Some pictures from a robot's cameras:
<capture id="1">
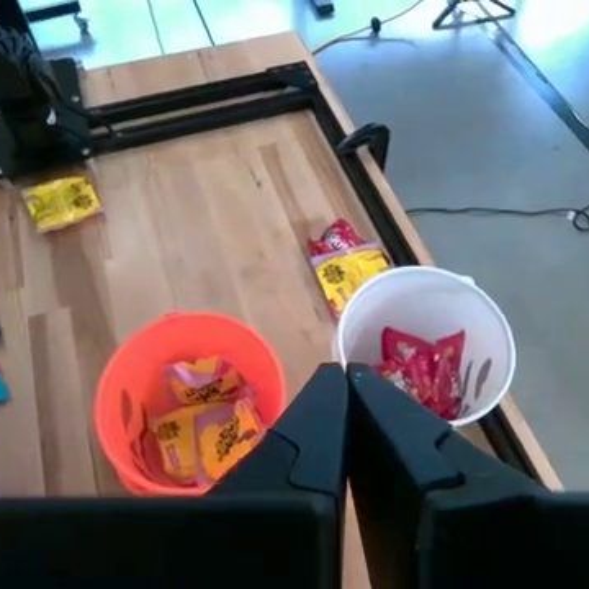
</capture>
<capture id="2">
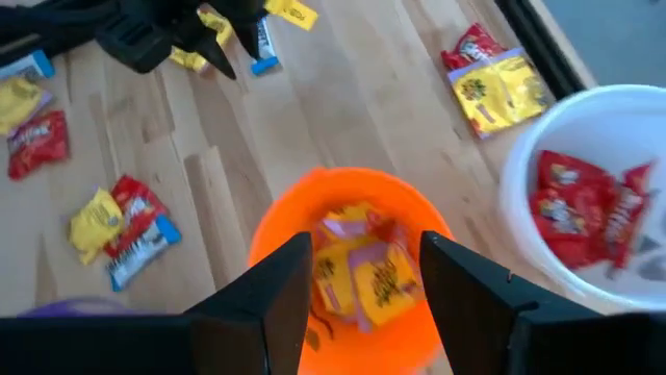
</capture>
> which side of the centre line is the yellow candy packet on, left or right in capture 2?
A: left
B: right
A
